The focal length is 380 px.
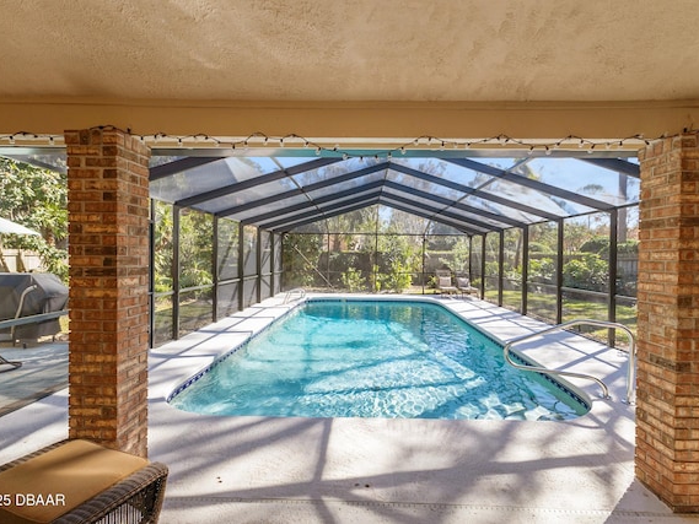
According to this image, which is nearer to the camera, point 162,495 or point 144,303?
point 162,495

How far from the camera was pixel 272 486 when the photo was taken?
248cm

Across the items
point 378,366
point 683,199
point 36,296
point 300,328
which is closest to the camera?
point 683,199

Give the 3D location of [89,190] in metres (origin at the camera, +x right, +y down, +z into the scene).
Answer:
(-1.62, -0.44, 2.39)

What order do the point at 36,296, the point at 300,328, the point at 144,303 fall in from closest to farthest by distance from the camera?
1. the point at 144,303
2. the point at 36,296
3. the point at 300,328

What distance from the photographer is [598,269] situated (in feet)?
27.1

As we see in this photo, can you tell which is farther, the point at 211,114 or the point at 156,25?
the point at 211,114

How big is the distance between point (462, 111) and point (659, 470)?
2.59m

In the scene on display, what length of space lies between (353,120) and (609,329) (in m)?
6.01

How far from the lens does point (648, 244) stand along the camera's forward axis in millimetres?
2421

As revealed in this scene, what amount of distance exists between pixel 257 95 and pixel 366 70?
2.40ft

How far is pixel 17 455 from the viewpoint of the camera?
2790 mm

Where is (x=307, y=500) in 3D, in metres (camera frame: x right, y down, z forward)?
(-0.26, 1.49, 2.36)

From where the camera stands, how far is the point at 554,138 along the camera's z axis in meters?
2.36

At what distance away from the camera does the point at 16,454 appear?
2821 millimetres

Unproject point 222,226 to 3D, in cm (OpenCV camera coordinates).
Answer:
(-279, -78, 840)

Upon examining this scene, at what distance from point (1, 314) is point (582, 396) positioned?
233 inches

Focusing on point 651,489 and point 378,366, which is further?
point 378,366

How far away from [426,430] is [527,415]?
71.5 inches

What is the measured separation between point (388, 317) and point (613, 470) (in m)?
7.70

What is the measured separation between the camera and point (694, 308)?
217 cm

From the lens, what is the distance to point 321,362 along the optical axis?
6.29 m

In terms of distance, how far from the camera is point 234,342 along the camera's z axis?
6.23 m
